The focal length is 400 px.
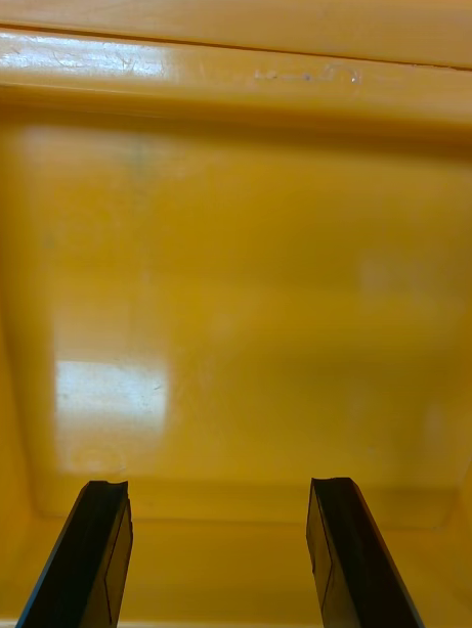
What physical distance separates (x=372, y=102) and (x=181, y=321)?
0.143 meters

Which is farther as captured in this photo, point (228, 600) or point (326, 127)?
point (228, 600)

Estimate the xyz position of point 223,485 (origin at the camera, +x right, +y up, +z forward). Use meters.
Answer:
(-0.009, -0.118, 0.279)

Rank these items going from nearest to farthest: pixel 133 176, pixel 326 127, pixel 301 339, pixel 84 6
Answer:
pixel 84 6
pixel 326 127
pixel 133 176
pixel 301 339

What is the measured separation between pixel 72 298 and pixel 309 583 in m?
0.236

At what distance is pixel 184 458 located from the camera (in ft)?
0.878

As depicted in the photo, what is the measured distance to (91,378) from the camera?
0.784ft

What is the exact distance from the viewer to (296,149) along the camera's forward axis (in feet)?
0.619

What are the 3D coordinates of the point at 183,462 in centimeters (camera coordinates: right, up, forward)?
(-3.5, -9.9, 26.9)

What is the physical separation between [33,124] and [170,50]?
0.321 feet

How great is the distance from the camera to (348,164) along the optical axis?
19.2cm

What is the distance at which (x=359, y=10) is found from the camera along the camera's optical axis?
4.47 inches

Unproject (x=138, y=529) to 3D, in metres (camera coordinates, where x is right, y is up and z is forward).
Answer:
(-0.070, -0.154, 0.287)

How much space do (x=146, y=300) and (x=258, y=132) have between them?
103 mm

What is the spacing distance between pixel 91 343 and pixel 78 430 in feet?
0.215

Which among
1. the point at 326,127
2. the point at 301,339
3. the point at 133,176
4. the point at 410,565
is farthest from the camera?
the point at 410,565

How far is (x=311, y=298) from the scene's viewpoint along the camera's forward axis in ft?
0.728

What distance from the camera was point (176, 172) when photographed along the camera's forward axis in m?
0.191

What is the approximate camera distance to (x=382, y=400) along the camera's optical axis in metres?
0.253

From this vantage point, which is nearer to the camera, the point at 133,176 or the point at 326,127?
the point at 326,127

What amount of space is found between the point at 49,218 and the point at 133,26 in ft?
0.368

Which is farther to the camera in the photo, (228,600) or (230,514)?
(230,514)

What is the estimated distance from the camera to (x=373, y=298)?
22.3 cm
